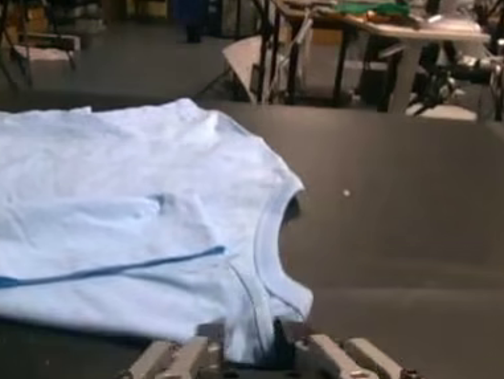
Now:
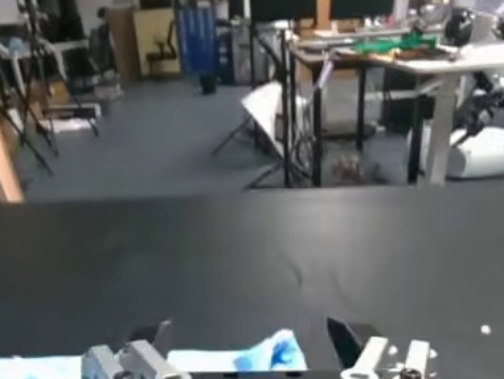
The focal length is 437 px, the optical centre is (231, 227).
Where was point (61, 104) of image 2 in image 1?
[39, 31]
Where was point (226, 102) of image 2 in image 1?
[210, 53]
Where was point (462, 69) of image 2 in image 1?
[423, 37]
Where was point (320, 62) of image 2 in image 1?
[301, 18]
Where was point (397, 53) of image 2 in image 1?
[370, 16]
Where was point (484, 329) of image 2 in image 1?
[346, 193]
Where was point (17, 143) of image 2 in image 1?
out of view
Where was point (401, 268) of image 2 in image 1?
[302, 156]
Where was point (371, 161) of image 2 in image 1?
hidden
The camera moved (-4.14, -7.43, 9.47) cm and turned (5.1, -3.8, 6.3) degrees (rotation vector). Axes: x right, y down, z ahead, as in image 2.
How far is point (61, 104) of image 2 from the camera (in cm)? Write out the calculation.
Match in image 1: (39, 31)
Lens distortion: small
Without the rotation = (39, 31) rotated by (-5.1, 3.8, -6.3) degrees = (61, 100)
Disparity in y = 100 − 104 = -4 px, too small to triangulate
Depth ≈ 491.8 cm
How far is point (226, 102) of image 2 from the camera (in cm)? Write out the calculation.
Match in image 1: (210, 53)
Lens distortion: small
Without the rotation = (210, 53) rotated by (-5.1, 3.8, -6.3) degrees = (223, 99)
Disparity in x = 223 − 226 = -3 px, too small to triangulate
Depth ≈ 497.0 cm
